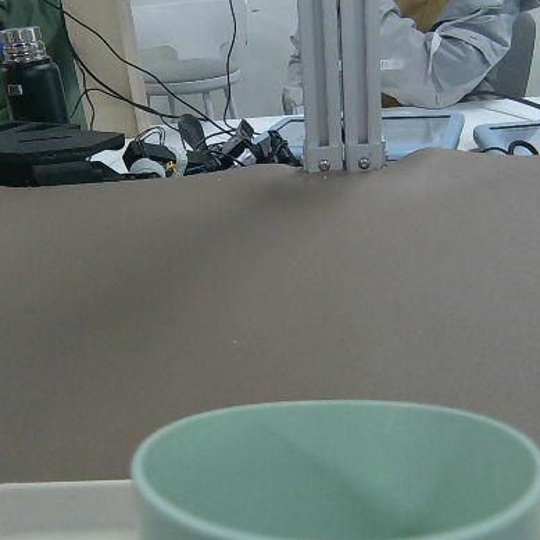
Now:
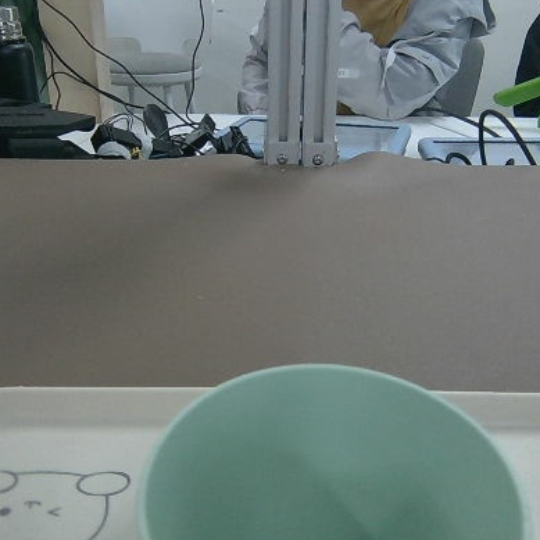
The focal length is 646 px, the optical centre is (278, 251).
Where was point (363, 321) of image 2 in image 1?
[429, 363]
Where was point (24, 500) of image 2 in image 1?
out of view
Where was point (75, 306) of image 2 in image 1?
[92, 361]
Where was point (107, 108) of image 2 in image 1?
[143, 121]
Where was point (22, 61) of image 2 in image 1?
[48, 82]
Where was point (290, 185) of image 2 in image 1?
[335, 194]
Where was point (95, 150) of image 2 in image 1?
[127, 169]
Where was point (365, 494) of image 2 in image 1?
out of view
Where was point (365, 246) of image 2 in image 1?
[425, 263]
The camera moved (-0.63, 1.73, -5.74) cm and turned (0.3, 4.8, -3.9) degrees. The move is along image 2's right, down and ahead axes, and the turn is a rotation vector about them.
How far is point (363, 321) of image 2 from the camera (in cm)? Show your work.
In image 1: (429, 363)
Lens distortion: small
With the camera's turn undone = (429, 363) rotated by (-0.3, -4.8, 3.9) degrees = (365, 373)
Parallax in y = 373 − 321 = 52 px
Pixels from centre = 373 − 251 = 122 px
Depth = (focal length × move down − pixels from centre × move ahead) ÷ parallax = (646 × 1.73 − 122 × (-5.74)) ÷ 52 = (1117.58 − (-700.28)) ÷ 52 = 1817.86 ÷ 52 = 35.0 cm
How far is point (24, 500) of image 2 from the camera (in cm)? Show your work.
In image 1: out of view, so can't triangulate
Depth ≈ 23.2 cm
